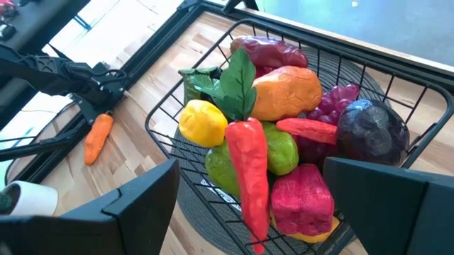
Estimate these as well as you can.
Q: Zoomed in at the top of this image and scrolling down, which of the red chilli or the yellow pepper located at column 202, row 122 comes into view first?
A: the yellow pepper
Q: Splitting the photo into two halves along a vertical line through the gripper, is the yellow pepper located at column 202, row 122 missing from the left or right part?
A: right
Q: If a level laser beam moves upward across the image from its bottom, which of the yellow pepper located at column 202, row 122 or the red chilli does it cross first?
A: the red chilli
